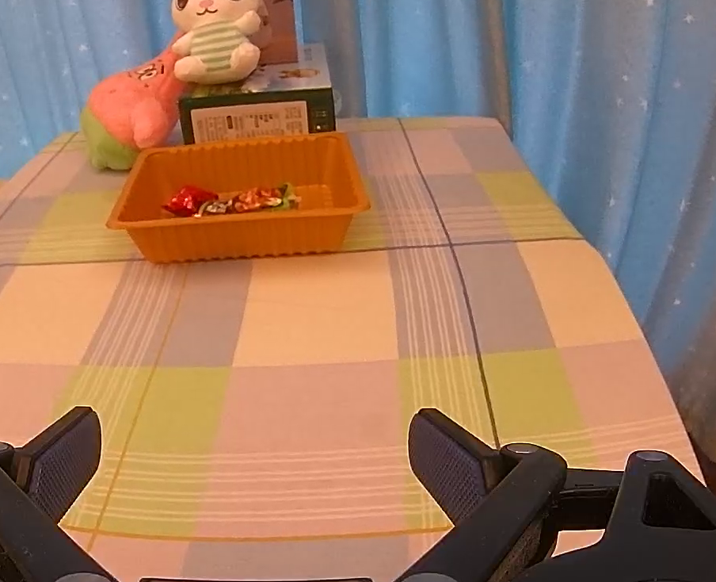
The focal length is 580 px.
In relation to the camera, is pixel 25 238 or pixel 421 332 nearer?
pixel 421 332

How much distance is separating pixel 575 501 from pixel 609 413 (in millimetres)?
409

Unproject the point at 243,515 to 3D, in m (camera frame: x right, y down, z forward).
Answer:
(-0.075, 0.157, 0.388)

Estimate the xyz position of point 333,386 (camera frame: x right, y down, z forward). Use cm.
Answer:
(-2.0, 7.9, 49.1)

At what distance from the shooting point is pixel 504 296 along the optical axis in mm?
584

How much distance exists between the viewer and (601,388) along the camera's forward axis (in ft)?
1.569

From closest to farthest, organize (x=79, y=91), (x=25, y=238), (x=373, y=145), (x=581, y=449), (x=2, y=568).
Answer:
1. (x=2, y=568)
2. (x=581, y=449)
3. (x=25, y=238)
4. (x=373, y=145)
5. (x=79, y=91)

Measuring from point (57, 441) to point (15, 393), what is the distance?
1.484 feet

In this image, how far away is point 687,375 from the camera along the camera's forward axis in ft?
4.165

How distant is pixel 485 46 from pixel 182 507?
831 mm

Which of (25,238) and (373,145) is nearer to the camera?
(25,238)

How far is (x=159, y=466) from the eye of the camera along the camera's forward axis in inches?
16.43

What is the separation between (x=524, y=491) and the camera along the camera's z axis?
0.275ft

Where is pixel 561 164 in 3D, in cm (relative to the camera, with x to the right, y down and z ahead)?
(39.6, -23.6, 107.9)

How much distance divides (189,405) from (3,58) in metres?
1.179

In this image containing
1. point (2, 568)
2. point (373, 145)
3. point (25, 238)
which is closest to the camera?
point (2, 568)

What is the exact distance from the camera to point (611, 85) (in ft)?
3.008

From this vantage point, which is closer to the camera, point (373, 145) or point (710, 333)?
point (373, 145)

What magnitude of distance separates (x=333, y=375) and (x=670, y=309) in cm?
101.2

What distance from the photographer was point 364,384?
0.491m

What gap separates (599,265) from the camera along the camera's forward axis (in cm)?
62.1

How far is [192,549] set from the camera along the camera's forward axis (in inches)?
14.28
